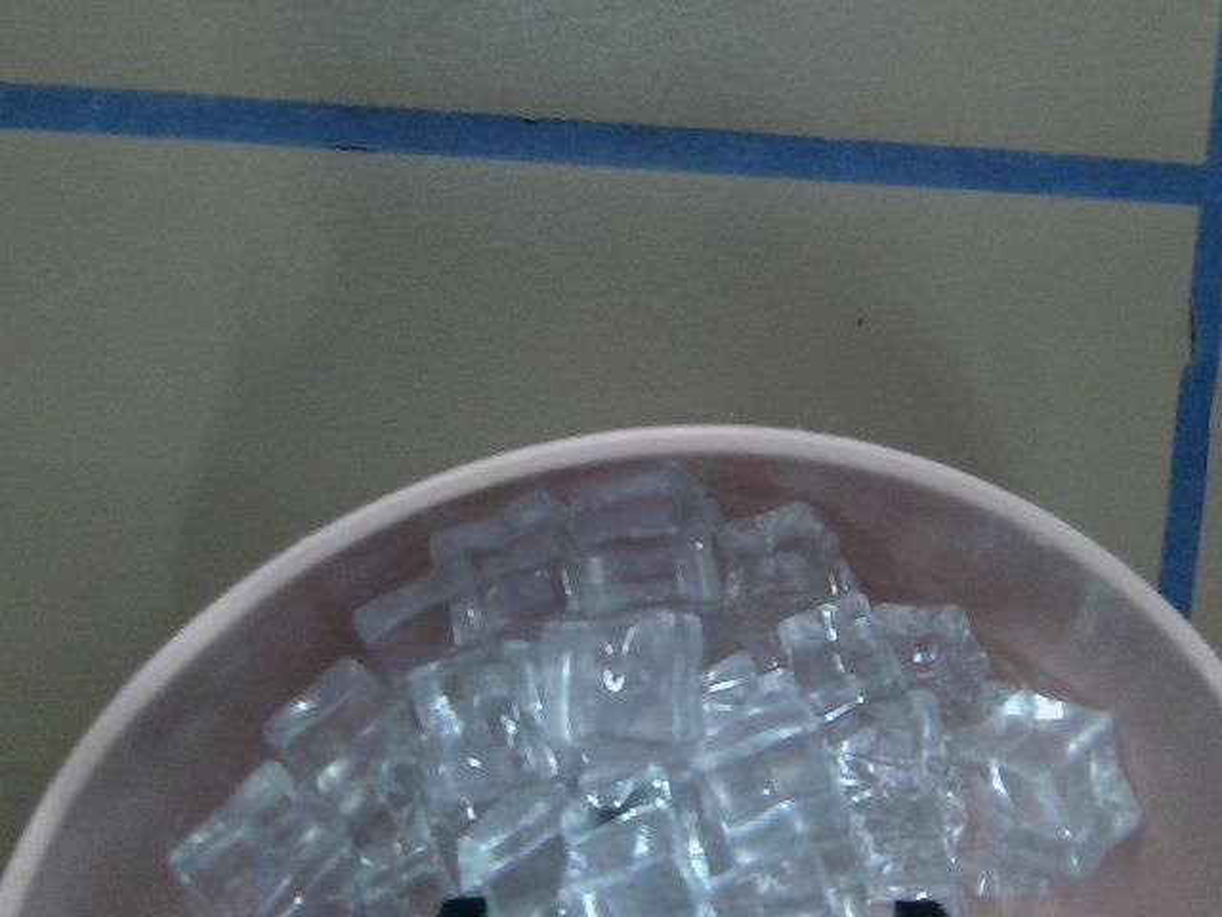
Does a 1cm opening suffice to grasp the ice at 621,677 across its width? Return JSON.
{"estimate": false}
How far into the scene is the ice at 621,677, counting from the camera (centimetres)? Return JSON.
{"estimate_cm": 15.3}
